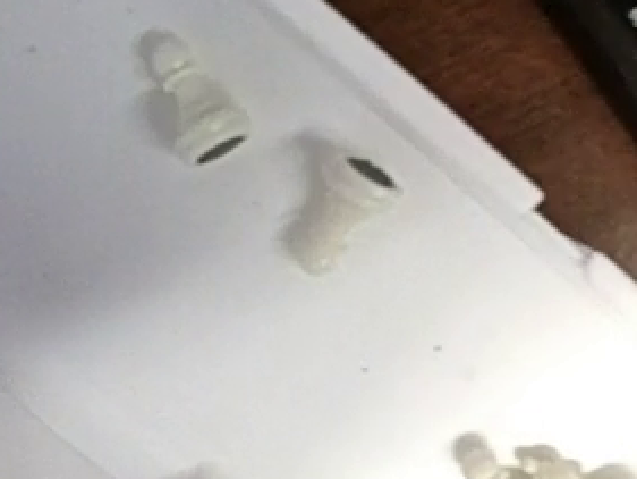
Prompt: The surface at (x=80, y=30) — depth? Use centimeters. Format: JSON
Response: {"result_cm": 14.6}

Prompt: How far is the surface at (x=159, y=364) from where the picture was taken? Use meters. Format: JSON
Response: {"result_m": 0.158}

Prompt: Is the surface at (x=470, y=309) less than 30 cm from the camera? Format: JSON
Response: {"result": true}

